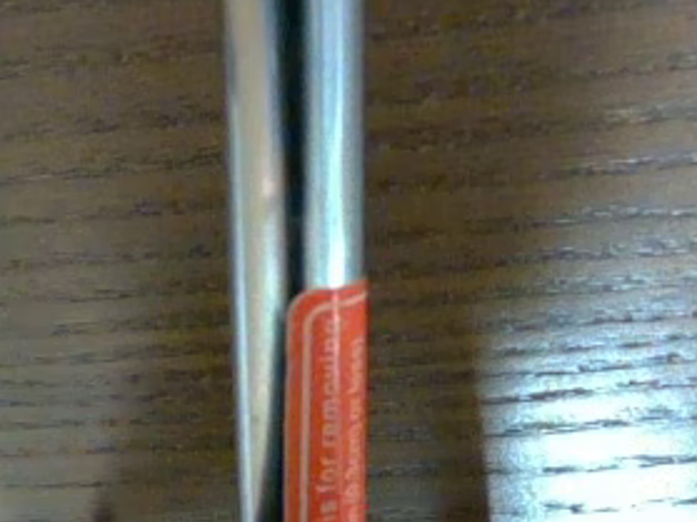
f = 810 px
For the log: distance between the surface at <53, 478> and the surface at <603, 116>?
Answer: 7.0 cm
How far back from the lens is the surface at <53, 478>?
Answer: 9.0 cm
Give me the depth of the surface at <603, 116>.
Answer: 7.6 cm
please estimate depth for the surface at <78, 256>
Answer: 8.1 cm
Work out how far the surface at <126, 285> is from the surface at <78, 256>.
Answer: 0.6 cm
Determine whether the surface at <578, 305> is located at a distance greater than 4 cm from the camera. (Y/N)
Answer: Y
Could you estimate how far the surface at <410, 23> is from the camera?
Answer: 7.3 cm
